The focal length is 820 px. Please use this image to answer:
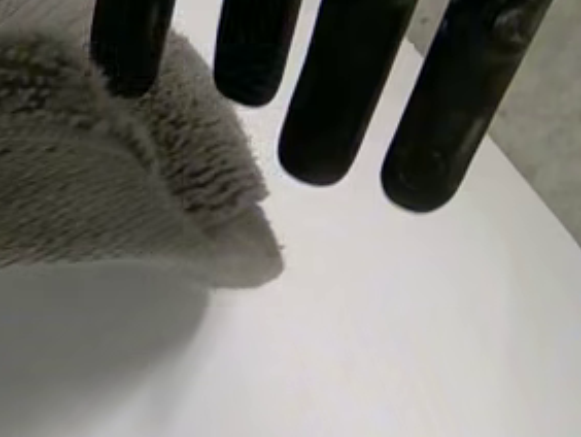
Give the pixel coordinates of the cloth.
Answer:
[29,151]

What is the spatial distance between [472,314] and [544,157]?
12.18 inches

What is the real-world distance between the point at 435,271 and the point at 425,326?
0.179 feet

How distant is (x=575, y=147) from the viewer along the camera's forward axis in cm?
68.4

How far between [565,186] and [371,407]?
463 millimetres

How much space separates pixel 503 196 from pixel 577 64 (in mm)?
132

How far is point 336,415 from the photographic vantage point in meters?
0.26

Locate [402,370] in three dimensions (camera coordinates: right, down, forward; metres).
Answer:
(0.042, 0.059, 0.322)

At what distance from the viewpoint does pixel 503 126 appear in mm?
689

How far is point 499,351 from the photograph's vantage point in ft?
1.37

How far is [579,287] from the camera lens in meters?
0.62

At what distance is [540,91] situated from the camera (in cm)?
67.3

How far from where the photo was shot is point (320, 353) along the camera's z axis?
10.99 inches

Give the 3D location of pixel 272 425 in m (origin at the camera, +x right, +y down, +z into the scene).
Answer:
(-0.005, 0.060, 0.234)

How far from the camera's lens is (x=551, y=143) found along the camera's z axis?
0.69 m
